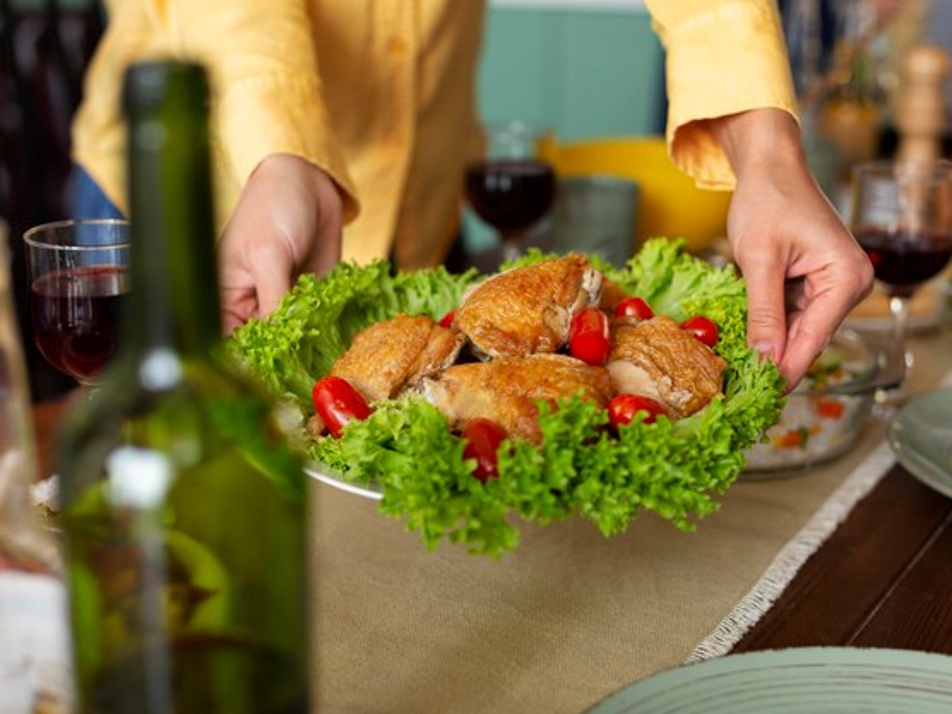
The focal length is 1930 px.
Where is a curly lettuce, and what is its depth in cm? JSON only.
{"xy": [567, 428], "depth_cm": 112.8}
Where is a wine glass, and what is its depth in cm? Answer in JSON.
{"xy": [906, 230], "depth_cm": 175.2}
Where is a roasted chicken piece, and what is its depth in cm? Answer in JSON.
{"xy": [514, 389], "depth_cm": 120.5}
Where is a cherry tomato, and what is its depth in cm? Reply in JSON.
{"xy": [483, 446], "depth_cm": 113.2}
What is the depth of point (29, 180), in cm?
227.9
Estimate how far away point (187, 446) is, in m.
0.856
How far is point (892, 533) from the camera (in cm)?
137.7
